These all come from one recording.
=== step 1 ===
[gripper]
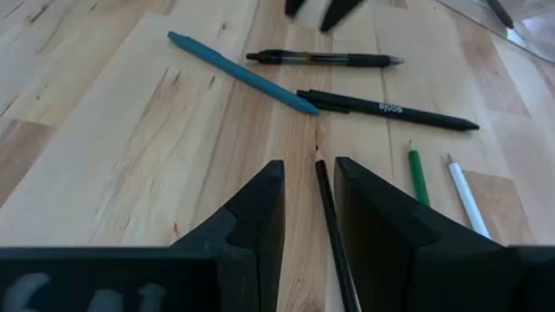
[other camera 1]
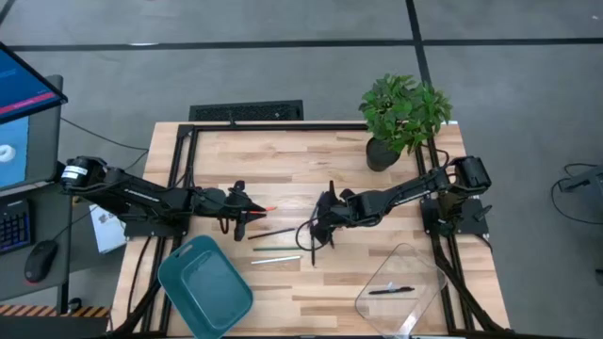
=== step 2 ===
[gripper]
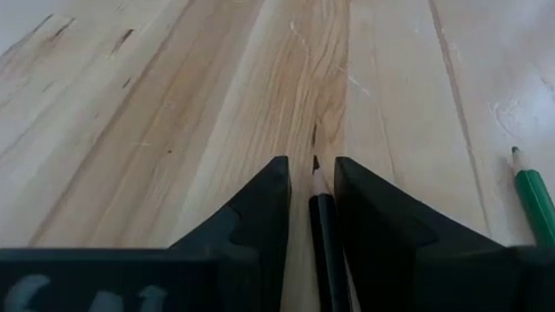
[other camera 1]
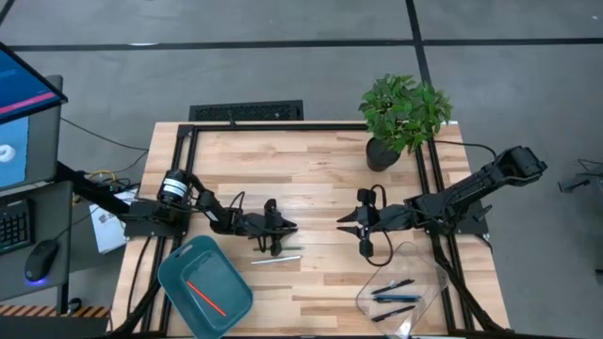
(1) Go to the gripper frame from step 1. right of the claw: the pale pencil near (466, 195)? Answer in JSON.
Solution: {"value": true}
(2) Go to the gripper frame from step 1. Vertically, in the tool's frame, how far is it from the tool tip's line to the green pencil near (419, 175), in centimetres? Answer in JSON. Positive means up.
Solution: {"up_cm": -7.0}
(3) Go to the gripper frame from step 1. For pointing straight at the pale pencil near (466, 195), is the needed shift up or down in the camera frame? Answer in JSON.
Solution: {"value": "down"}
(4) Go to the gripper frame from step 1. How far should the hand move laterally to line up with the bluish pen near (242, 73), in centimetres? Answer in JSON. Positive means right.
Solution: {"right_cm": -3.6}
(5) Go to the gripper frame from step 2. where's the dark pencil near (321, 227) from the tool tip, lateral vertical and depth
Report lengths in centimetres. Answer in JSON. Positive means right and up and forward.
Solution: {"right_cm": 0.3, "up_cm": -0.9, "forward_cm": -1.2}
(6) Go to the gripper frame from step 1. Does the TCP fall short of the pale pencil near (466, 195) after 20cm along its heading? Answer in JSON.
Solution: {"value": false}
